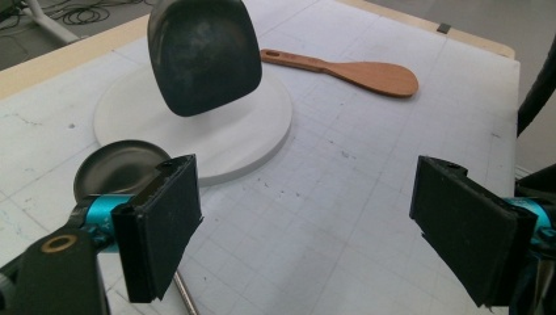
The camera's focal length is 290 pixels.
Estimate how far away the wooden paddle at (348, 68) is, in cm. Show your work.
Physical span ~ 20.5 cm
Edge pixels: (272, 49), (417, 86)
Span in the image = sqrt((417 - 272)**2 + (86 - 49)**2) = 150 px
Distance = focal length * physical span / span in the image = 290 * 20.5 / 150 = 39.6 cm
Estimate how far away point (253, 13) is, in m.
0.496
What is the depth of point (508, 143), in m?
0.332
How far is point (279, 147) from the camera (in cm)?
29.1
